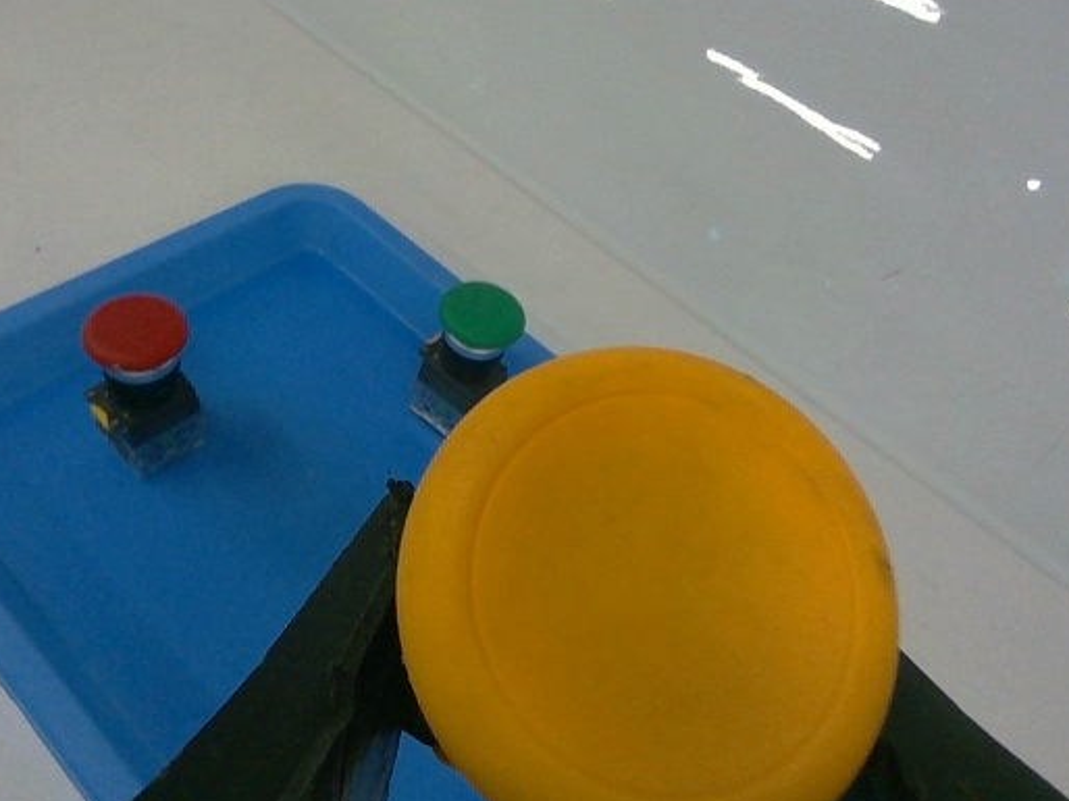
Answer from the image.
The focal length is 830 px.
Q: Would the tray near [121, 596] be cut away before the middle if you cropped the photo bit by bit from its right side?
A: no
Q: Numbering the items starting from the image's left edge, which gets number 1, the yellow button near [647, 593] or the green button near [481, 315]?
A: the green button
Q: If the image is cropped to the columns between its left edge and the yellow button near [647, 593]'s center, is the green button near [481, 315]'s center inside the crop?
A: yes
Q: In a left-right mirrored copy of this photo, which side shows the tray near [121, 596], right or left?
A: right
Q: A shout from the camera bounces off each object. Which of the green button near [481, 315] or the yellow button near [647, 593] sends its echo back slower?
A: the green button
Q: For a time-of-flight sensor at the lens, would the yellow button near [647, 593] or the green button near [481, 315] return its echo later? Answer the yellow button near [647, 593] or the green button near [481, 315].
A: the green button
